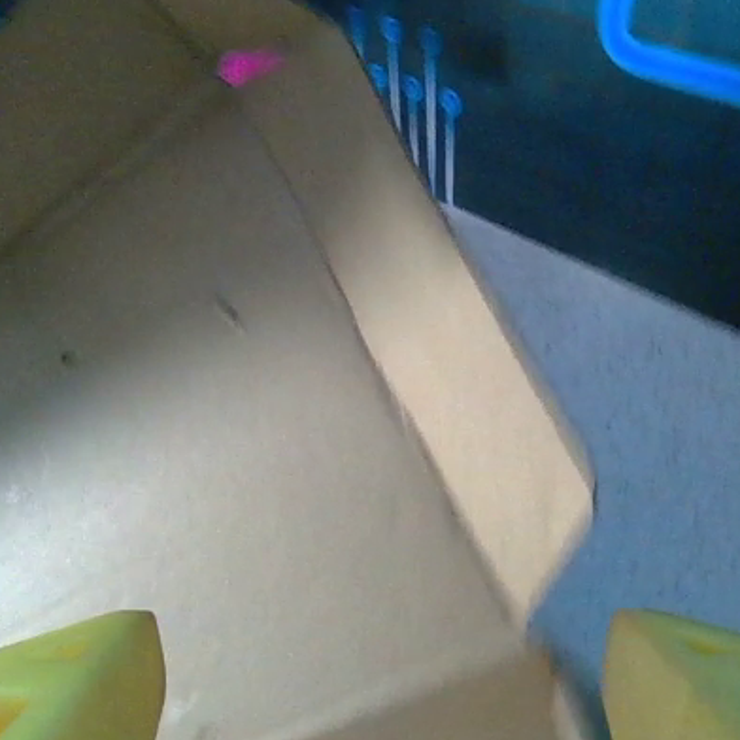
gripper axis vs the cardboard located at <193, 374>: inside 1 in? no
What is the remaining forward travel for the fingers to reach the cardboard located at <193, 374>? 112 mm
